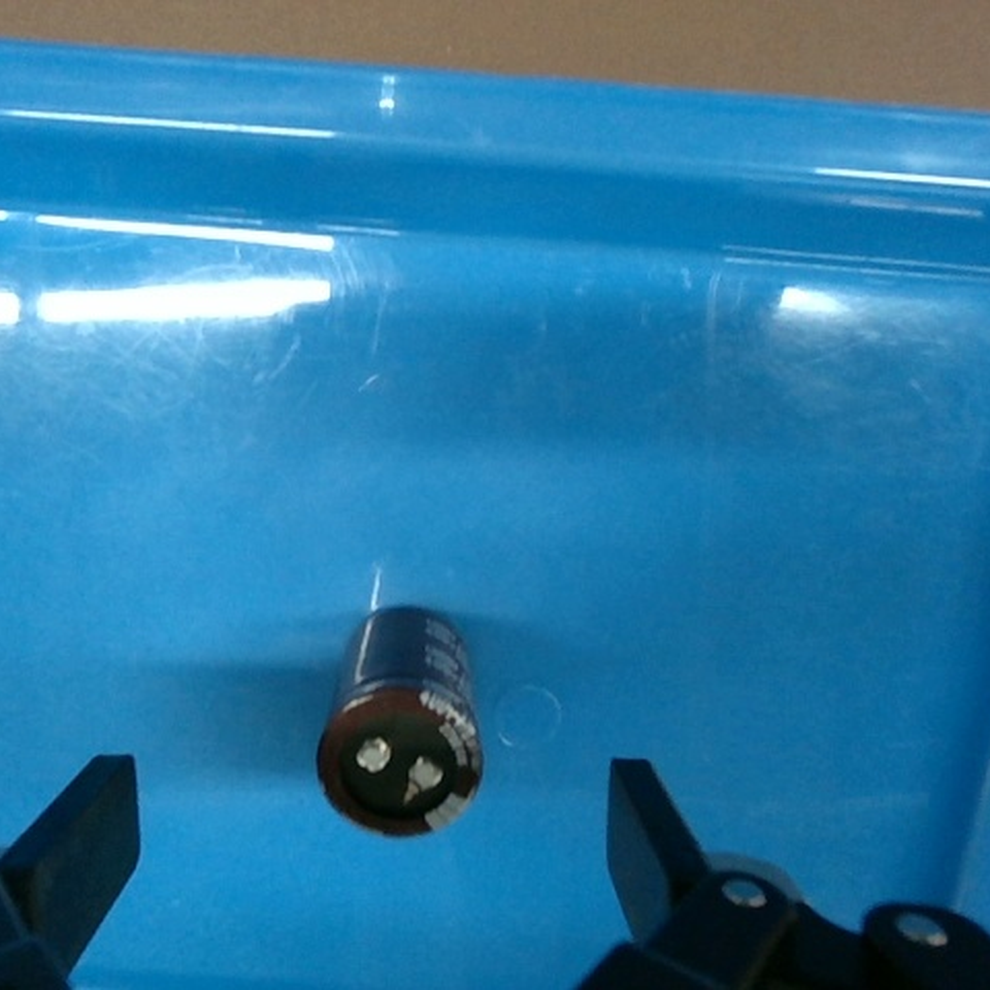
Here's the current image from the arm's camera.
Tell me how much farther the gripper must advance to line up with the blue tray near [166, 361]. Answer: about 19 millimeters
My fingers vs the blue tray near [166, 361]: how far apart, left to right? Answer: 46 millimeters to the left
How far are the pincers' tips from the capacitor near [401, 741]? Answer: about 30 millimeters
